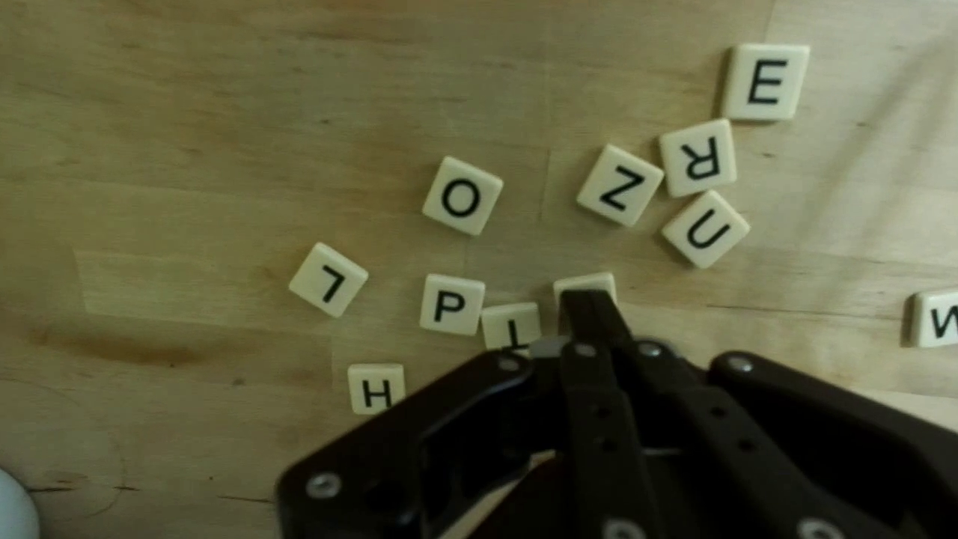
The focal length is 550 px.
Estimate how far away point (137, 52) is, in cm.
14.9
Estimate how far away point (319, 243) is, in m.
0.168
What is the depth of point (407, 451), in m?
0.093
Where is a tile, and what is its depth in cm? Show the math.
Pixel: (586, 282)
Edges: (553, 290), (615, 287)
Apparent size = √((615 − 553)² + (290 − 287)²) = 62 px
True size ≈ 1.9 cm
Depth = focal length × true size / apparent size = 550 × 1.9 / 62 = 16.9 cm
